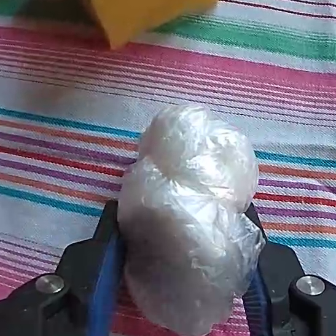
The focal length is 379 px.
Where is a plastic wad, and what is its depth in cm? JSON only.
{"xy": [190, 220], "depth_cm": 9.1}
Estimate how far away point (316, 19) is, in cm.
16.0
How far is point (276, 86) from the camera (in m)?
0.146
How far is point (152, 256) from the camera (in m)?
0.094
